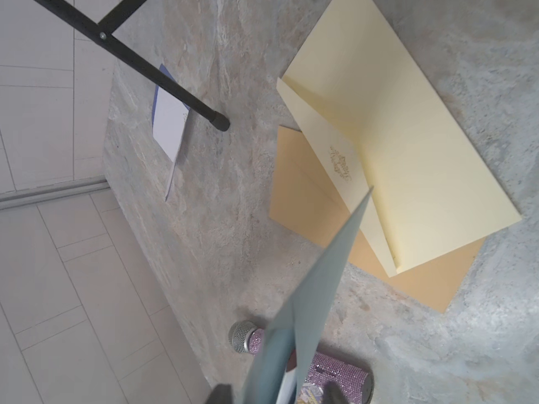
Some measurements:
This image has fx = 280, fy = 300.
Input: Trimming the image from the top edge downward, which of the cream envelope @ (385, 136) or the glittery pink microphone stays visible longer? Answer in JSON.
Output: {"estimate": "the glittery pink microphone"}
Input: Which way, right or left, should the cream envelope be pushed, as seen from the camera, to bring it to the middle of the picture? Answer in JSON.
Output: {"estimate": "left"}
